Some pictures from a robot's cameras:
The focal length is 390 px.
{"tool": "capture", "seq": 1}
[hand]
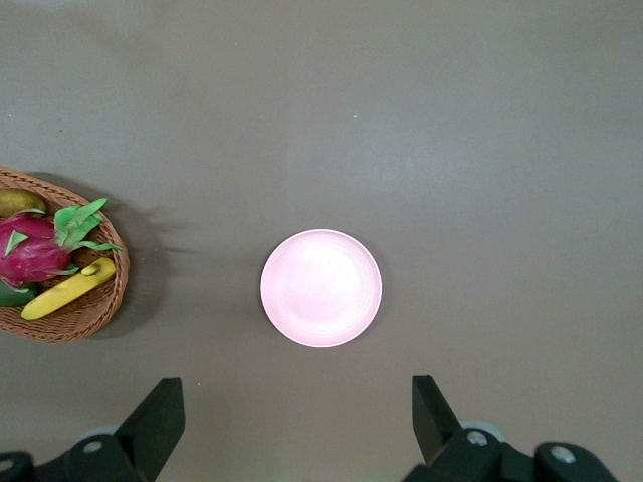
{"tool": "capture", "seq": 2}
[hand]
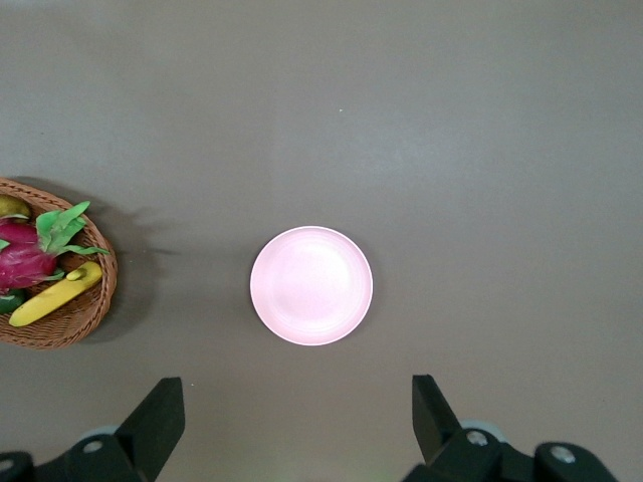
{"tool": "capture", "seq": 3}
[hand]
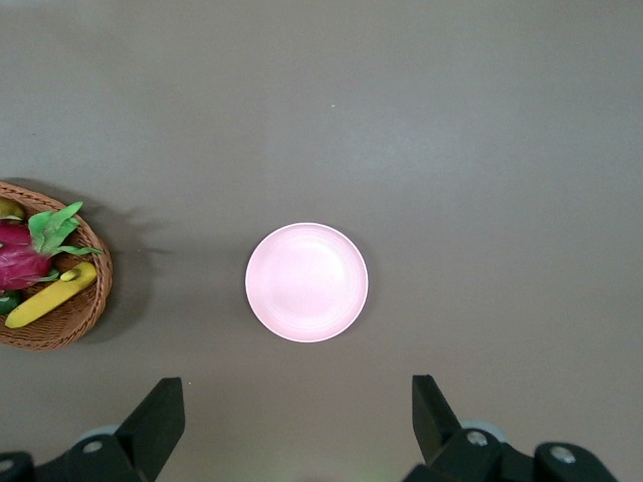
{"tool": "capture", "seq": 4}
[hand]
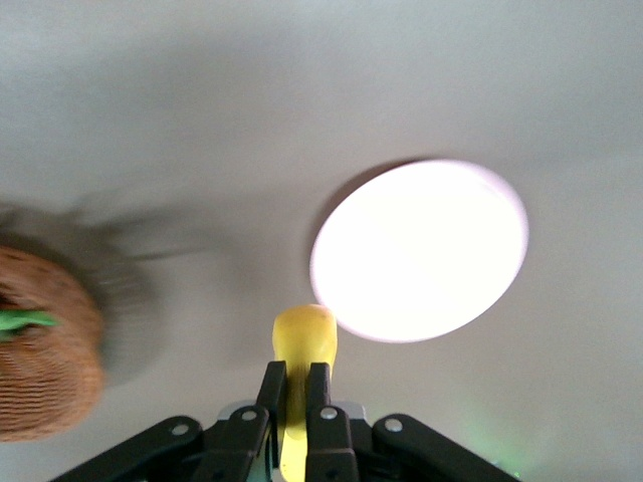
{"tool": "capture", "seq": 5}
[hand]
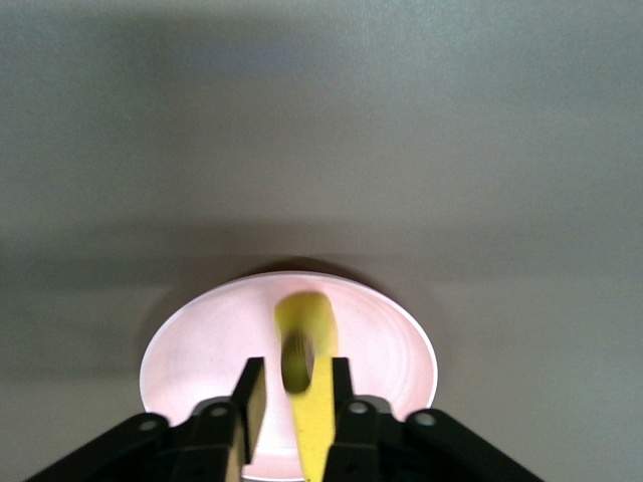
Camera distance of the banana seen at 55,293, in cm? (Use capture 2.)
Depth: 59.6 cm.
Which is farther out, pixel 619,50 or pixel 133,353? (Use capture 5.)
Pixel 133,353.
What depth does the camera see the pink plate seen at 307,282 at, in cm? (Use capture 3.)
I'd say 64.1 cm.
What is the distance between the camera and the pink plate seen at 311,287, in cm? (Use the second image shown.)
64.3 cm, roughly.
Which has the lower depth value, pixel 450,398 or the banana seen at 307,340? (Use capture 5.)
Closer: the banana seen at 307,340
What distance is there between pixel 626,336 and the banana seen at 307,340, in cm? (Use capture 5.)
They're about 25.2 cm apart.
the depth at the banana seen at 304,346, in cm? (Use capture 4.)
17.6 cm from the camera.
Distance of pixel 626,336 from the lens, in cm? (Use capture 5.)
28.5 cm from the camera.
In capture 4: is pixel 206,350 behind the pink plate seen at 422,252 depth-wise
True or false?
true
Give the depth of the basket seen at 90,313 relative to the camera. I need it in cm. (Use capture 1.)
Its depth is about 63.2 cm.
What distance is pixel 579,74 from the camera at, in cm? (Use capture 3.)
60.2 cm or so.
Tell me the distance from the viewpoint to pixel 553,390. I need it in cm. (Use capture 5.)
About 30.7 cm.
